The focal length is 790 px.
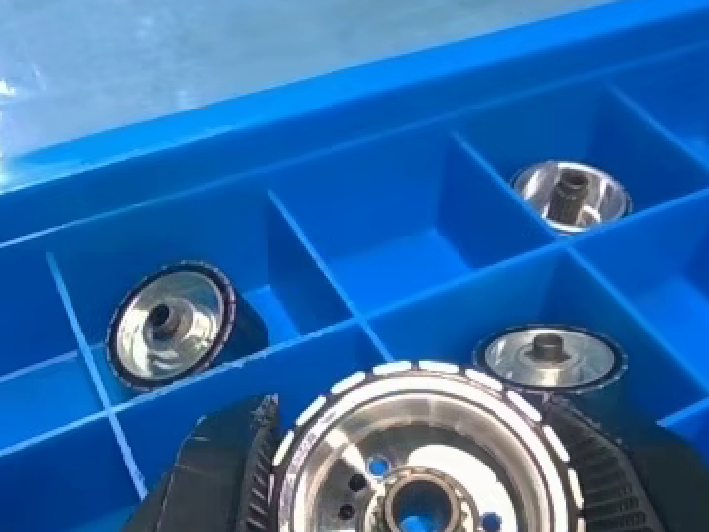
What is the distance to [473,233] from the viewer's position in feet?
0.701

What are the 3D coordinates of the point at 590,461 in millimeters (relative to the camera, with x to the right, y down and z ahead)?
(25, 21, 84)

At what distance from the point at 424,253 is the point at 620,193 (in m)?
0.054

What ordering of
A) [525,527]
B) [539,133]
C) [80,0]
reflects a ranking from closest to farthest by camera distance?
[525,527], [539,133], [80,0]

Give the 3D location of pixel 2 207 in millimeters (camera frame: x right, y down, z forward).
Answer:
(-73, -12, 160)

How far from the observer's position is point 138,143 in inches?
6.69

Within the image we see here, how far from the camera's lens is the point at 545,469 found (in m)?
0.083

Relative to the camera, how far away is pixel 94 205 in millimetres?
170

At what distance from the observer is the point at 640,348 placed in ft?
0.555

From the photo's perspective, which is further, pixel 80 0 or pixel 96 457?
pixel 80 0

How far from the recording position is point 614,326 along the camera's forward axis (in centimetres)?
17.5

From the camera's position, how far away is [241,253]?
19.6 centimetres

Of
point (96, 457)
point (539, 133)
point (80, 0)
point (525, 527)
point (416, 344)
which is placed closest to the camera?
point (525, 527)

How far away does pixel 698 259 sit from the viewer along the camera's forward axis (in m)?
0.214

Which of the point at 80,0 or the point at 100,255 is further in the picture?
the point at 80,0

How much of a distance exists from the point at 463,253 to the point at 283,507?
0.145 meters

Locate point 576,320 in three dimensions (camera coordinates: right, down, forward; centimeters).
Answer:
(5.1, 1.3, 18.3)

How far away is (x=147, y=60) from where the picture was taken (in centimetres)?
32.9

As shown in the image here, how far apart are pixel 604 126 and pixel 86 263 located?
148 mm

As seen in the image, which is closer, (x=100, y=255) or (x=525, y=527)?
(x=525, y=527)

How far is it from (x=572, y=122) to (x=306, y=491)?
0.171m

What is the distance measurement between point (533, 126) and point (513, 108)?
0.034 ft

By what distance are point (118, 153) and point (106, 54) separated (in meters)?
0.184
